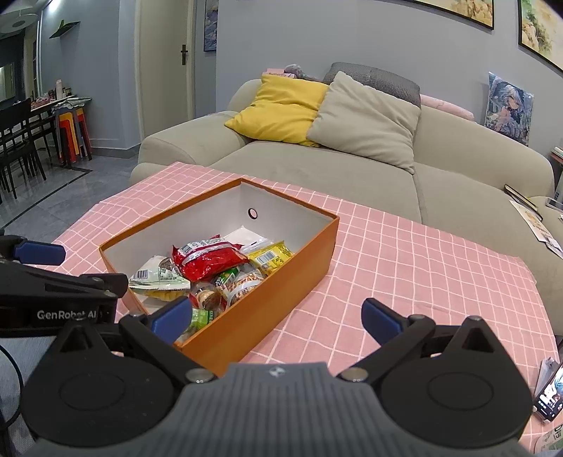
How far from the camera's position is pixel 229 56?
4.311ft

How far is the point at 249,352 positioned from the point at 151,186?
56.3 centimetres

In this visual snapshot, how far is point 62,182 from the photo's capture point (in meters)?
1.63

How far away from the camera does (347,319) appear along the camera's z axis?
0.37m

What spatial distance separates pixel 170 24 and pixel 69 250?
8.360 ft

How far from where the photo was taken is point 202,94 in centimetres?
244.2

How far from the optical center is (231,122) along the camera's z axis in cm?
103.5

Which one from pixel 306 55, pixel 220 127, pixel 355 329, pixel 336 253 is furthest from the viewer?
pixel 306 55

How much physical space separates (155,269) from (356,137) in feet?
2.80

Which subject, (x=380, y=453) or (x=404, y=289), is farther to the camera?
(x=404, y=289)

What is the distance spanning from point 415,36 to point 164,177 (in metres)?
1.37

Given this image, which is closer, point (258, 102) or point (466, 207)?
point (466, 207)

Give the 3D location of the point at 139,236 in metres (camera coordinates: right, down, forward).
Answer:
(-0.201, -0.002, 0.345)

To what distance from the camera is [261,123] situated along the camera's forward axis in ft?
3.31

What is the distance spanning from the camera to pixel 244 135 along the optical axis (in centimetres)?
106.9

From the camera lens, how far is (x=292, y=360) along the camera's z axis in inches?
12.31

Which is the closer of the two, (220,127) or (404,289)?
(404,289)

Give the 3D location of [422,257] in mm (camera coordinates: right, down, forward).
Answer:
(299, 41, 489)

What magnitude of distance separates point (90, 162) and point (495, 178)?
3040mm

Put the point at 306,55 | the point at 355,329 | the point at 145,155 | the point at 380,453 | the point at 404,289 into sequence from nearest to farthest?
the point at 380,453 < the point at 355,329 < the point at 404,289 < the point at 145,155 < the point at 306,55

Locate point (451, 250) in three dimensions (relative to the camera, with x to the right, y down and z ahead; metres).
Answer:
(0.398, 0.030, 0.511)

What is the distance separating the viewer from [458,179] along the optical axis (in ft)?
2.96

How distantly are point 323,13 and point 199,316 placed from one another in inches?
59.76
